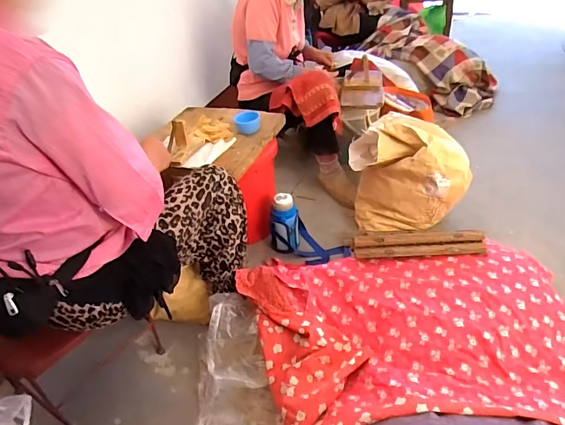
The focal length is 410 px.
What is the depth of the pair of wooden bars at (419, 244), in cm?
102.1
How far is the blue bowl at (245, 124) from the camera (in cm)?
124.2
